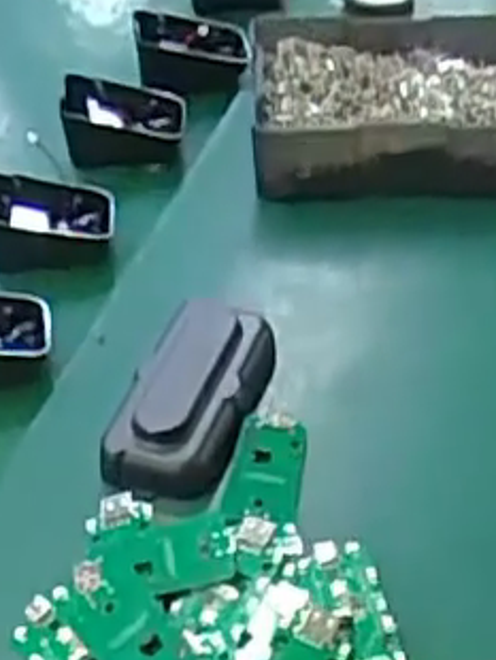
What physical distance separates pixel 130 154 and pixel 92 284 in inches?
4.15

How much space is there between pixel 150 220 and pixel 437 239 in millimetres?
157

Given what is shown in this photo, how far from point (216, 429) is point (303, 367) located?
0.292 ft

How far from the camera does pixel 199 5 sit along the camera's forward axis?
0.845 metres

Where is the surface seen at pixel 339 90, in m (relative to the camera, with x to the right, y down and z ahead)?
(0.054, -0.138, 0.706)

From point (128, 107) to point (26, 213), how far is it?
103mm

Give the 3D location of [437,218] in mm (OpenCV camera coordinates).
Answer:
(105, -61, 659)

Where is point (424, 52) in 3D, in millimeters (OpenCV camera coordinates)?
(105, -163, 717)

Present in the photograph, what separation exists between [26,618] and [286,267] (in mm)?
239

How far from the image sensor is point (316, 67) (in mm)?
713

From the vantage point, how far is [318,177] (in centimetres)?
65.3

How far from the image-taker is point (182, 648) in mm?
440

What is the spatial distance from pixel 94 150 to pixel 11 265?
90 millimetres

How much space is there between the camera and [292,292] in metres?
0.614

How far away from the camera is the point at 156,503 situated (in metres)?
0.508

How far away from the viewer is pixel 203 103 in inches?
29.21

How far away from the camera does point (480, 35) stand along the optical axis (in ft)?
2.327

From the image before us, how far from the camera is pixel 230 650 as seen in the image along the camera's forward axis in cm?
44.2
